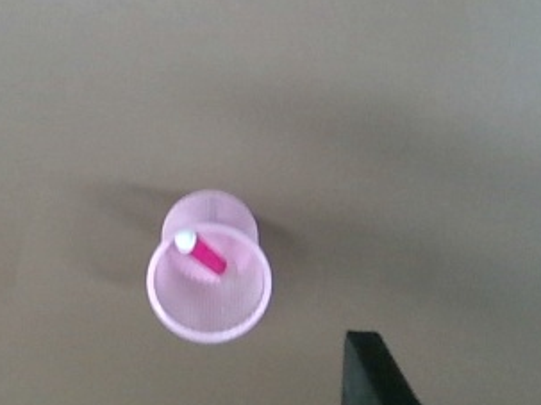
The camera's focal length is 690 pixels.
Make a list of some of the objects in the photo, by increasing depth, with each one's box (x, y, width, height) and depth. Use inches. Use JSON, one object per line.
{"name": "pink marker", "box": [175, 230, 52, 47], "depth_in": 18.8}
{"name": "pink plastic cup", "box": [146, 191, 125, 153], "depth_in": 21.5}

